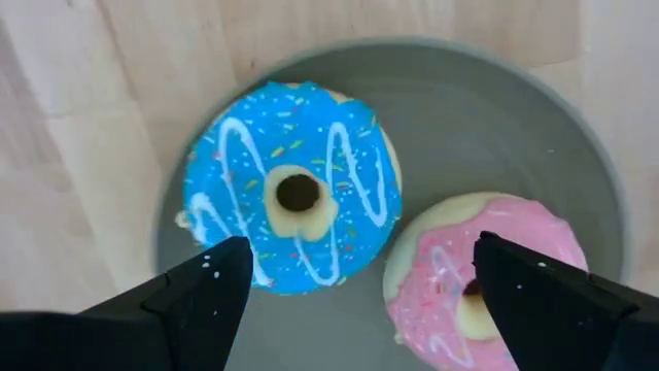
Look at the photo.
Of the pink donut seen at <427, 294> and the round grey plate seen at <484, 113>, the object with the larger distance to the gripper's fingertips is the round grey plate.
In image terms, to be aligned with the gripper, the blue sprinkled donut seen at <293, 186> must travel to the right.
Toward the pink donut seen at <427, 294>, the blue sprinkled donut seen at <293, 186> must move in the image in this vertical direction: down.
